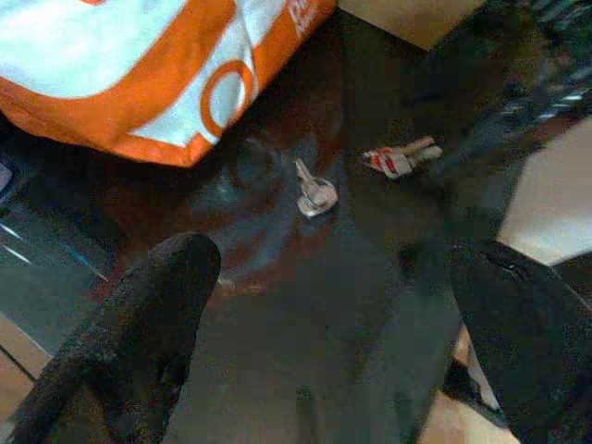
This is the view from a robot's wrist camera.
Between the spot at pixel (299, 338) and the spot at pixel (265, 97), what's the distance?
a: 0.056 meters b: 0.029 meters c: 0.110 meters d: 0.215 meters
d
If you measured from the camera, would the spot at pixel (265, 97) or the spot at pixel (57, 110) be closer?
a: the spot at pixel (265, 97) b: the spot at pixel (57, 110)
b
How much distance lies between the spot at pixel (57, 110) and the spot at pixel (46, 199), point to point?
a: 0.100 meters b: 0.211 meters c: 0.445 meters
a
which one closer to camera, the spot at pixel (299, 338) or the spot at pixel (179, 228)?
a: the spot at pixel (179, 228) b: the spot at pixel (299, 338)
b
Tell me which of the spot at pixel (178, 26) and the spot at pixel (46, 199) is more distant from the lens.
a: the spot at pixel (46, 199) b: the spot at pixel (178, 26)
a
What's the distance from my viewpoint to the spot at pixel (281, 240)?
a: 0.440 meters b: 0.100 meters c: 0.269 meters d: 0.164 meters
c
